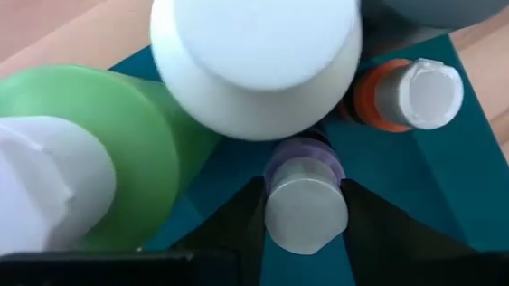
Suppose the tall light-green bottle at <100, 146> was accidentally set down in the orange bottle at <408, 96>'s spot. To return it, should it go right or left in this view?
Left

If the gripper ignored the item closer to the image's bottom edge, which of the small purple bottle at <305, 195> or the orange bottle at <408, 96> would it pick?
The orange bottle

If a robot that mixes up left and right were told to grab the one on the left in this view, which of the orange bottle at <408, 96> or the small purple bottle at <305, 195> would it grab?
The orange bottle

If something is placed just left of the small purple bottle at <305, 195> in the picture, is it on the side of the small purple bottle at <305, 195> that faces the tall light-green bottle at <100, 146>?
Yes

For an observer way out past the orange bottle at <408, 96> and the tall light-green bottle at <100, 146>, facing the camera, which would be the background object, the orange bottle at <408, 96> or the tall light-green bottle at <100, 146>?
The tall light-green bottle

